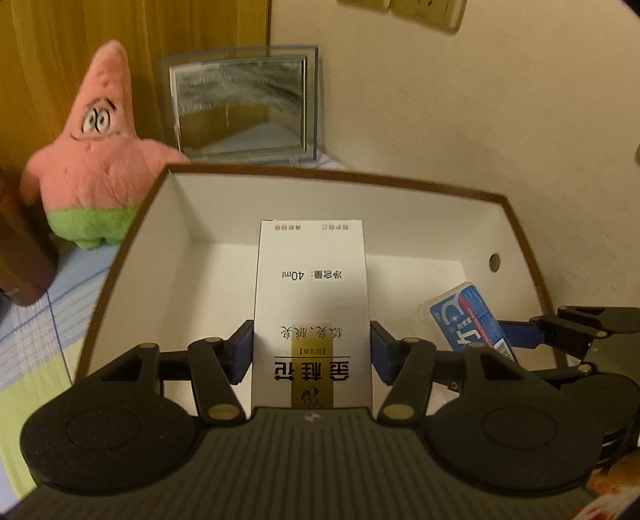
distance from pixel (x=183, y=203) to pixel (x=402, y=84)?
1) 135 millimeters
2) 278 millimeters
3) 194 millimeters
2
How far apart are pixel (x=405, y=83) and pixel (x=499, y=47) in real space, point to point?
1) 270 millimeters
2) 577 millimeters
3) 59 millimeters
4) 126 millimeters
4
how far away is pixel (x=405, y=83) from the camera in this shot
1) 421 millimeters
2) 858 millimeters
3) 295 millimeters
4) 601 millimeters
3
